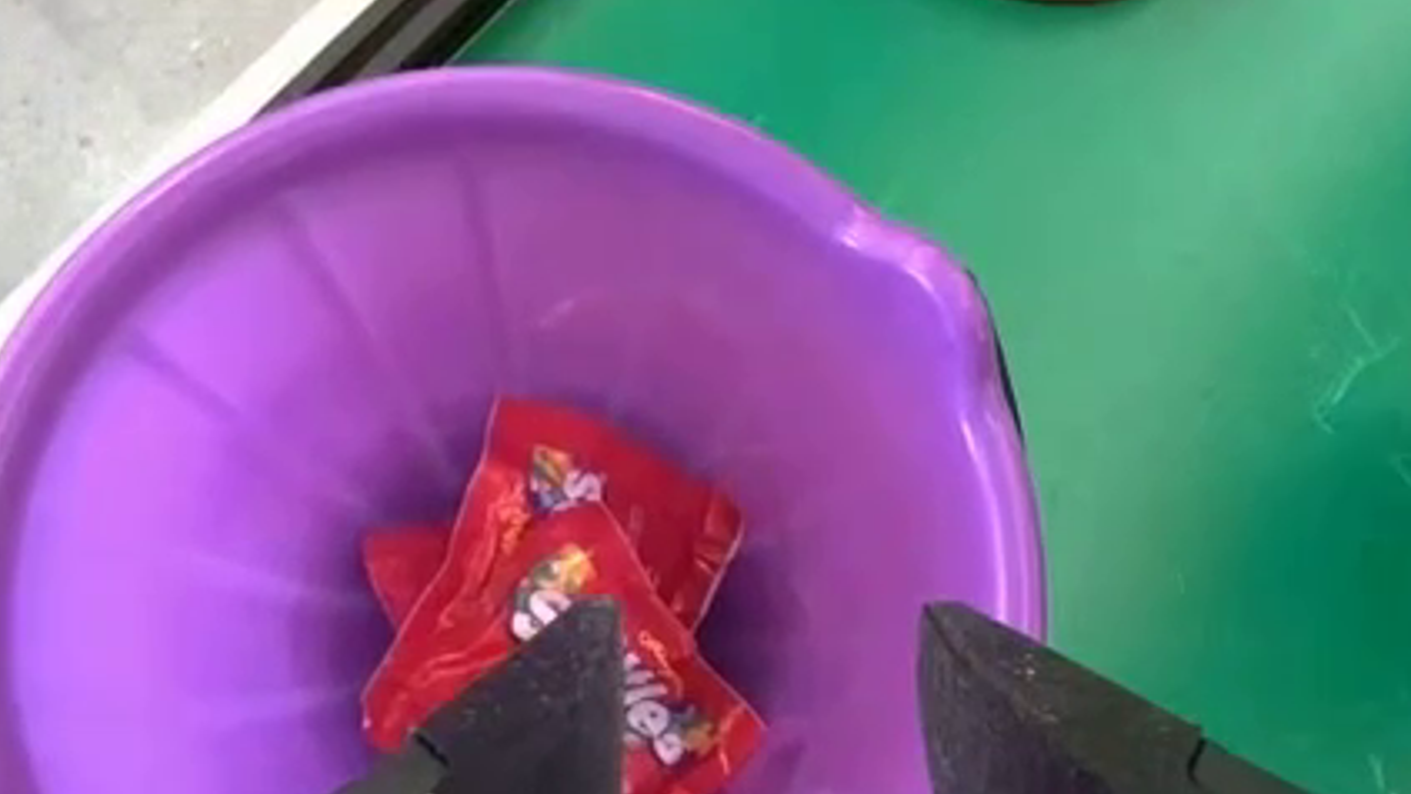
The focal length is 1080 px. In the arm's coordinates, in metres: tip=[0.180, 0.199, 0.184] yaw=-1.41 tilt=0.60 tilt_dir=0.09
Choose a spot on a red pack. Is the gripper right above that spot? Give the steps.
Red pack: at (692, 732)
Going straight down, the gripper lands at: (698, 694)
Offset right in the picture: about -0.001 m
Offset up in the picture: about -0.008 m
Picture right, in the arm's axes = (cos(yaw), sin(yaw)) = (cos(-1.41), sin(-1.41)) = (0.160, -0.987)
Picture up, in the arm's axes = (-sin(yaw), cos(yaw)) = (0.987, 0.160)
Move = offset right * picture right + offset up * picture up = -0.001 * (0.160, -0.987) + (-0.008) * (0.987, 0.160) = (-0.008, 0.000) m
Target = tip + move = (0.180, 0.199) + (-0.008, 0.000) = (0.172, 0.199) m
Distance to move = sqrt((-0.008)^2 + 0.000^2) = 0.008 m
Lined up (within 0.02 m)? 0.008 < 0.02, so yes
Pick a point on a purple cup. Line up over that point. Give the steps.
Purple cup: at (461, 235)
Going straight down, the gripper lands at: (698, 694)
Offset right in the picture: about -0.047 m
Offset up in the picture: about 0.084 m
Picture right, in the arm's axes = (cos(yaw), sin(yaw)) = (cos(-1.41), sin(-1.41)) = (0.160, -0.987)
Picture up, in the arm's axes = (-sin(yaw), cos(yaw)) = (0.987, 0.160)
Move = offset right * picture right + offset up * picture up = -0.047 * (0.160, -0.987) + 0.084 * (0.987, 0.160) = (0.075, 0.060) m
Target = tip + move = (0.180, 0.199) + (0.075, 0.060) = (0.255, 0.259) m
Distance to move = sqrt(0.075^2 + 0.060^2) = 0.096 m
Lined up before the move (within 0.02 m)? 0.096 >= 0.02, so no
